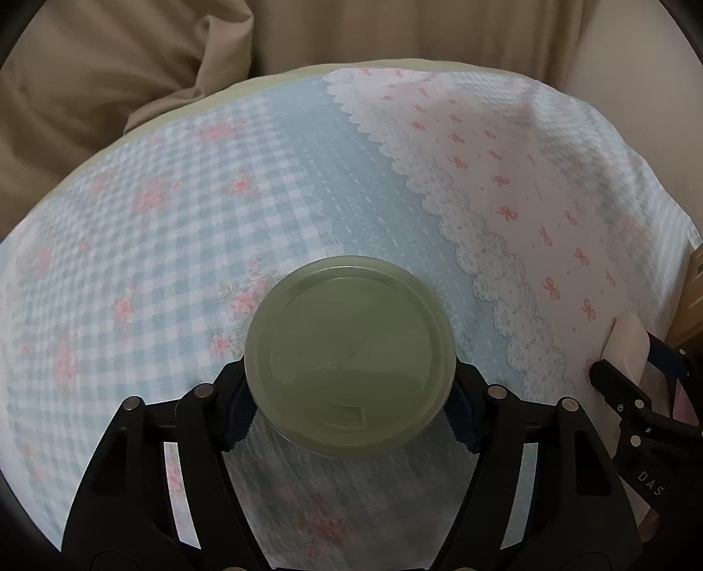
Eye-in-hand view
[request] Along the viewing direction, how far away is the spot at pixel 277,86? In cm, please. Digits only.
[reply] 22.3
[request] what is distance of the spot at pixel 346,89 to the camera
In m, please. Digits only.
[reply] 0.218
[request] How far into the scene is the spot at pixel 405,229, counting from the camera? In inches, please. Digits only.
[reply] 5.5
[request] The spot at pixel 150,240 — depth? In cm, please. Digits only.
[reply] 13.7
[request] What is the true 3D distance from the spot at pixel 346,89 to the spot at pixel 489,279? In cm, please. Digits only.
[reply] 21.6
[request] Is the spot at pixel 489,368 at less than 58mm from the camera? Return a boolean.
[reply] False
